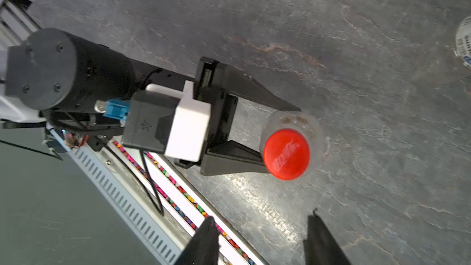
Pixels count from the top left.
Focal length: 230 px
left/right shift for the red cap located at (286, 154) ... right by 1.5 centimetres
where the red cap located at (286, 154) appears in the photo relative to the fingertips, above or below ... above
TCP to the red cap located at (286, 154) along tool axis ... 4.9 centimetres
